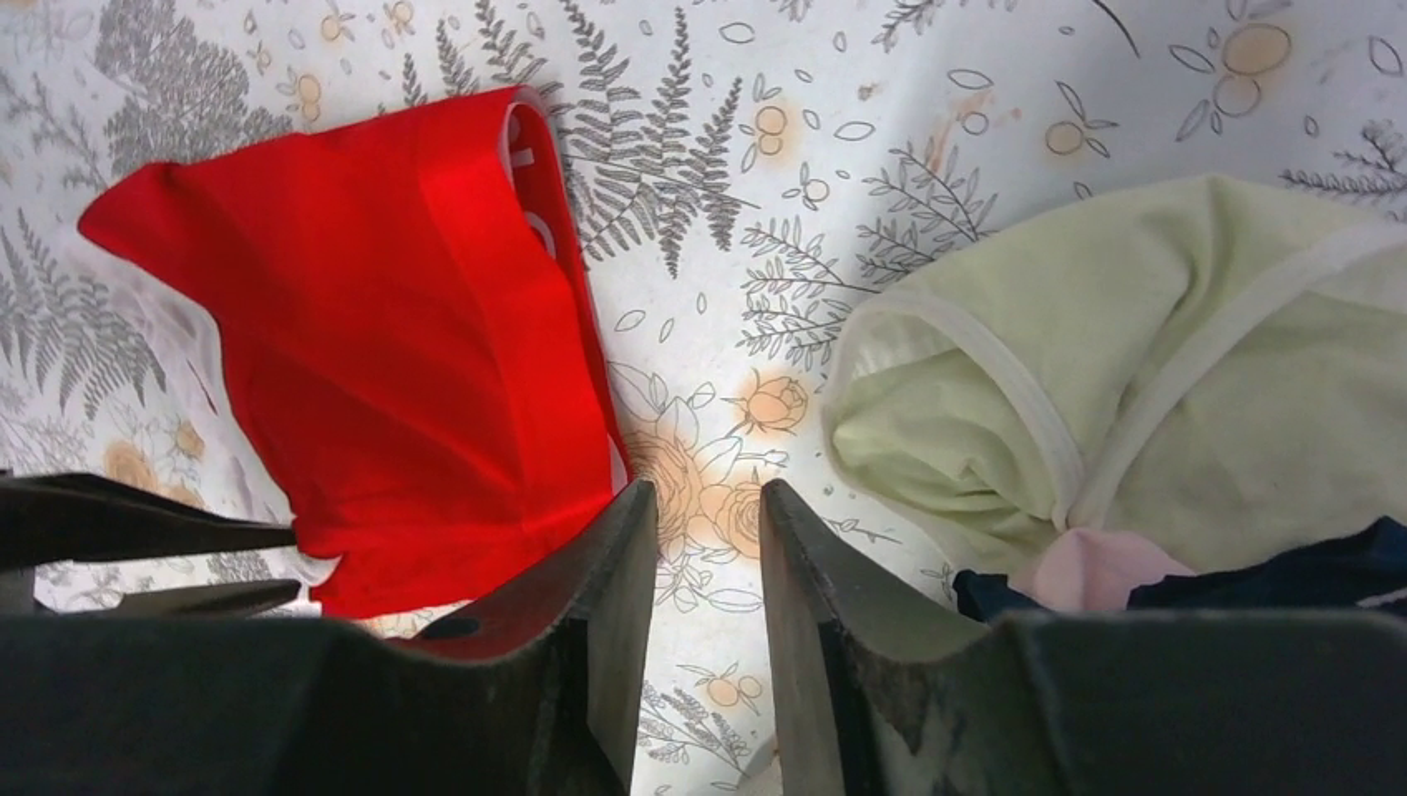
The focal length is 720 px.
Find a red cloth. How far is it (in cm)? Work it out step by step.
Location: (349, 241)
Endpoints: (306, 137), (411, 608)
Size in pixels = √((411 − 306)² + (608 − 137)²) = 483 px
Physical size ≈ 18.5 cm
Depth = focal length × physical size / size in pixels = 720 × 18.5 / 483 = 27.6 cm
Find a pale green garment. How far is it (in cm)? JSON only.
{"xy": [1130, 373], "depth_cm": 17.1}
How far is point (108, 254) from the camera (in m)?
0.33
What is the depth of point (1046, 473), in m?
0.18
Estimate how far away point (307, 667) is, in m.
0.03
